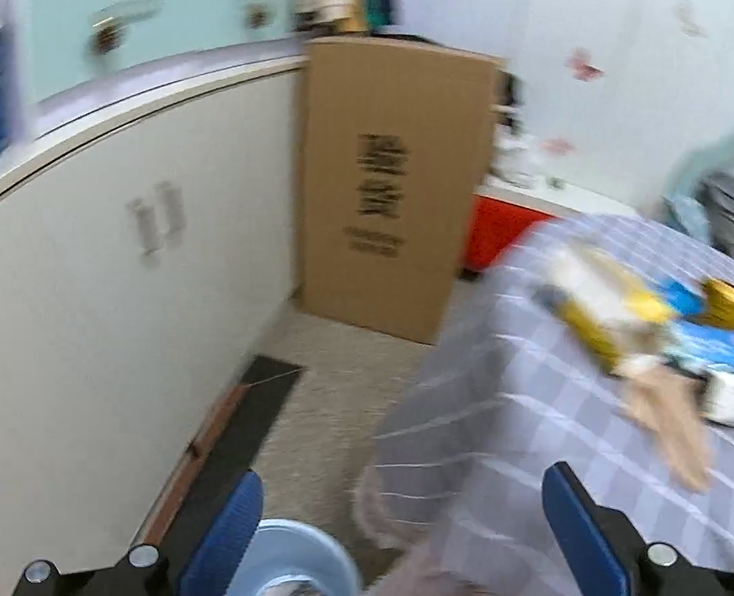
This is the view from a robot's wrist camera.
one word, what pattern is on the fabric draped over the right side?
Checkered
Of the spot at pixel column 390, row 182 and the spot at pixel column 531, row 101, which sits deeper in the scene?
the spot at pixel column 531, row 101
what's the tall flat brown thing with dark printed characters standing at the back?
It's a piece of cardboard packaging, likely a box.
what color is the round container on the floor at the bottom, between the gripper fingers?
It's light blue.
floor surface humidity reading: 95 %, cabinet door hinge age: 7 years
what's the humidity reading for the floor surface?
The floor surface humidity reading is 95 %.
